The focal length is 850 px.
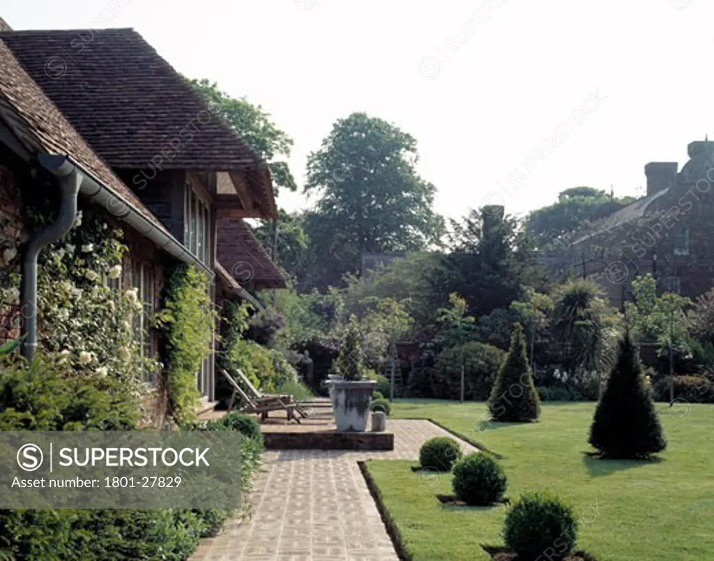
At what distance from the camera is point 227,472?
26.7 feet

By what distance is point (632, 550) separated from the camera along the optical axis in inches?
285

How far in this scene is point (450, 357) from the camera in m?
31.1

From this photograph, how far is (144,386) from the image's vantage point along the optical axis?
32.3 ft

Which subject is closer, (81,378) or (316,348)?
(81,378)

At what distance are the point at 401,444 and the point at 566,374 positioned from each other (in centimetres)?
1719

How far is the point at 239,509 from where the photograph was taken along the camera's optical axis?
851 cm

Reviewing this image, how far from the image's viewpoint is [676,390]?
28.1 m

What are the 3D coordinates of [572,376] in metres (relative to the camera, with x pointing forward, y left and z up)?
(31.41, -8.02, -3.58)

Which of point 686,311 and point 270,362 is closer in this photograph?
point 270,362

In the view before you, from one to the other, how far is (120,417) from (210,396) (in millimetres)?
11972

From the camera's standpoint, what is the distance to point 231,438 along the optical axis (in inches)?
379

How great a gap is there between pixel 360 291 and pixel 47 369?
39535mm

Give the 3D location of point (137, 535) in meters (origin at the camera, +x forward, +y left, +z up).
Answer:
(5.54, 1.44, -1.67)

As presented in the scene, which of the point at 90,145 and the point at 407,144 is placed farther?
the point at 407,144

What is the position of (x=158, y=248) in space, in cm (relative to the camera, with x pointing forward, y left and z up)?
(1112, 261, 42)

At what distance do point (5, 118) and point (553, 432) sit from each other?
45.9 ft

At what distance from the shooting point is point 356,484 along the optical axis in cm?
1089

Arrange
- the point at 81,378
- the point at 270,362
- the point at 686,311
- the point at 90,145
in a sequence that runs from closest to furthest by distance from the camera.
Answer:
the point at 81,378 → the point at 90,145 → the point at 270,362 → the point at 686,311

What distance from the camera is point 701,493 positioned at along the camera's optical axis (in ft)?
33.8

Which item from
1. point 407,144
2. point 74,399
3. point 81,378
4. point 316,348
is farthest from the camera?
point 407,144

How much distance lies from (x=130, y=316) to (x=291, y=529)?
120 inches

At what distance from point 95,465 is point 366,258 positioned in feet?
159
